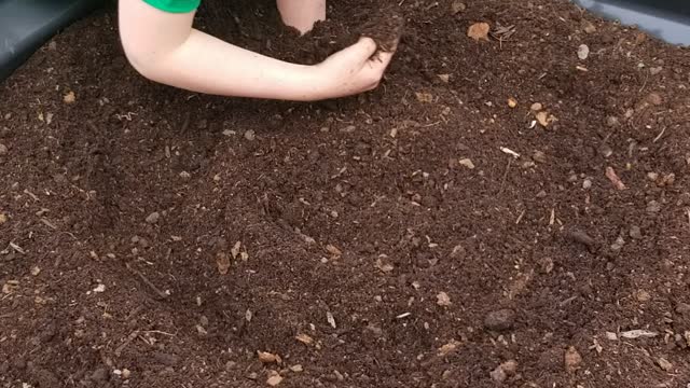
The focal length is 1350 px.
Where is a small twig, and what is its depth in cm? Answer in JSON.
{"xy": [148, 282], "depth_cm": 134.6}
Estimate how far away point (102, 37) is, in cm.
151.0
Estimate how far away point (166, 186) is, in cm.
140.9
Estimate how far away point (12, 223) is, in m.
1.377
